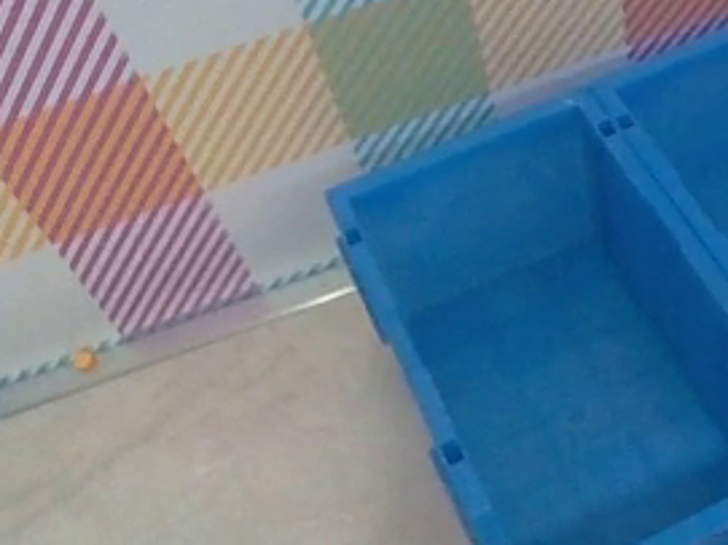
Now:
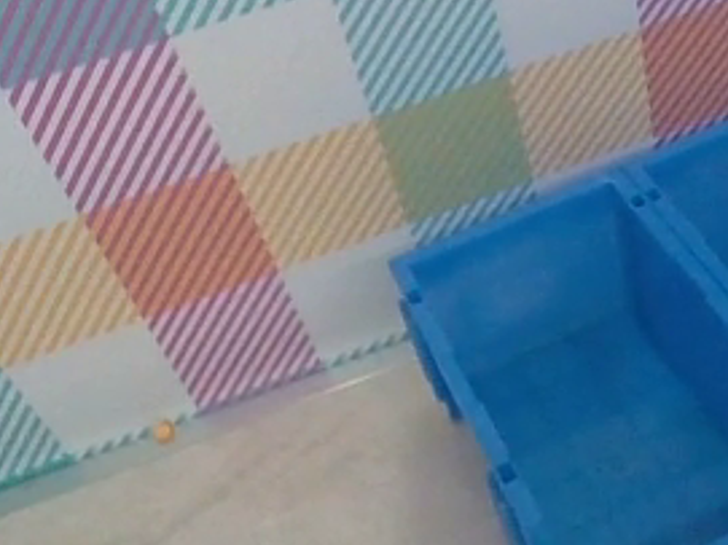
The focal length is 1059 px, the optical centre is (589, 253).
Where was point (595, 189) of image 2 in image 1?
[559, 112]
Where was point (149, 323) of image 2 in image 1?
[59, 248]
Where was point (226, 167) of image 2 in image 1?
[137, 81]
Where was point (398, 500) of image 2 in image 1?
[339, 449]
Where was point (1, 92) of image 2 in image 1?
out of view
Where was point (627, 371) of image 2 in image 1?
[590, 310]
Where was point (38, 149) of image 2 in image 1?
out of view
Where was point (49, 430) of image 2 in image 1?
out of view
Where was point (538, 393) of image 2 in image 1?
[493, 331]
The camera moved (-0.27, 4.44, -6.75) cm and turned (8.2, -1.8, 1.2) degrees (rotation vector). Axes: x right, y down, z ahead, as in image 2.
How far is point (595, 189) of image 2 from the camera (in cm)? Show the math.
In image 1: (559, 112)
Lens distortion: small
Without the rotation = (559, 112) rotated by (-8.2, 1.8, -1.2) degrees = (591, 265)
Parallax in y = 265 - 189 = 76 px
Pixels from centre = 265 - 253 = 12 px
Depth = (focal length × move down - pixels from centre × move ahead) / parallax = (1059 × 4.44 - 12 × (-6.75)) / 76 = (4701.96 - (-81)) / 76 = 4782.96 / 76 = 62.9 cm
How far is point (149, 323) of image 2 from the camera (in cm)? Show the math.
In image 1: (59, 248)
Lens distortion: small
Without the rotation = (59, 248) rotated by (-8.2, 1.8, -1.2) degrees = (96, 410)
Parallax in y = 410 - 323 = 87 px
Pixels from centre = 410 - 253 = 157 px
Depth = (focal length × move down - pixels from centre × move ahead) / parallax = (1059 × 4.44 - 157 × (-6.75)) / 87 = (4701.96 - (-1059.75)) / 87 = 5761.71 / 87 = 66.2 cm
